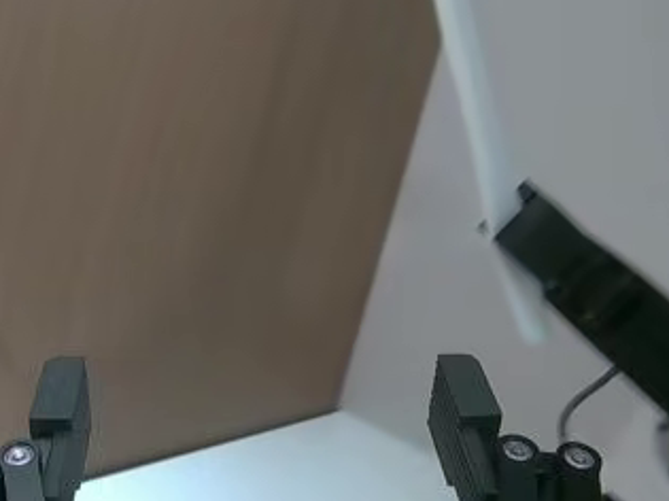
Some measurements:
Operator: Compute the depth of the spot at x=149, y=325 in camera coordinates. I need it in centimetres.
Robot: 64.1 centimetres
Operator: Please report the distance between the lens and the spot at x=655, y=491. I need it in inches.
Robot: 31.9 inches
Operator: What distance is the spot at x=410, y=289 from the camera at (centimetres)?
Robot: 92.3 centimetres
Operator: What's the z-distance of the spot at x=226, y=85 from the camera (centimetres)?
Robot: 62.5 centimetres
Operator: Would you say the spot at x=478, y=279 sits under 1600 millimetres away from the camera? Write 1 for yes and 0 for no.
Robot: 1
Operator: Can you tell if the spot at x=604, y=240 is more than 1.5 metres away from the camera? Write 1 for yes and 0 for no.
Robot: 0
